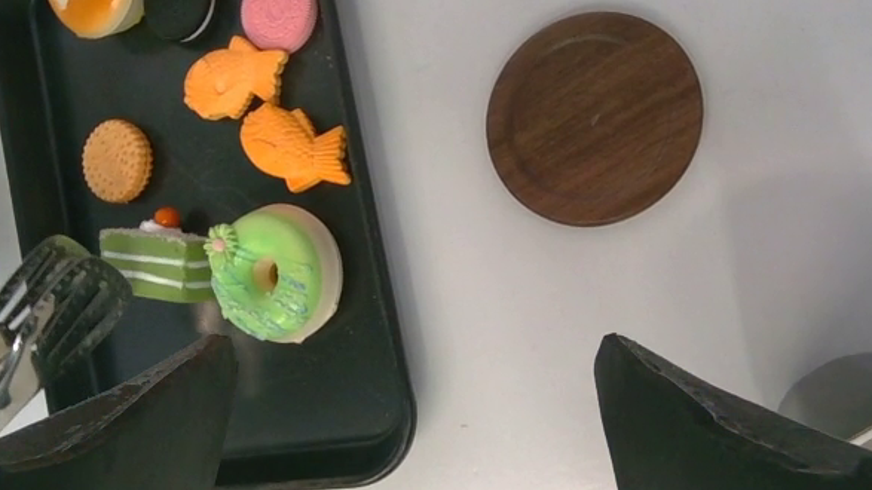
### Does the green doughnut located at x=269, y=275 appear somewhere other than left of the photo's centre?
no

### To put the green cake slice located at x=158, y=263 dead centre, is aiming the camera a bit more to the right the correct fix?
no

